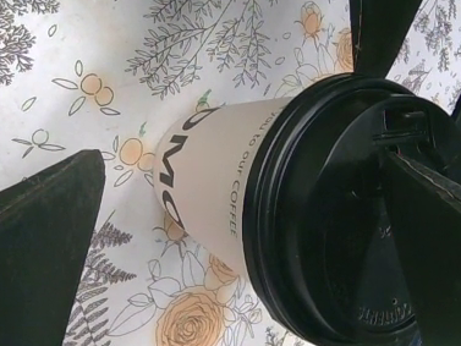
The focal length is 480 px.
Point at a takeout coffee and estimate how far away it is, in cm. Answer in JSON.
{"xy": [269, 181], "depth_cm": 13.6}
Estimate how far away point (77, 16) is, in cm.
21.2
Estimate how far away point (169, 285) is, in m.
0.240
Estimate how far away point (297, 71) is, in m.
0.284
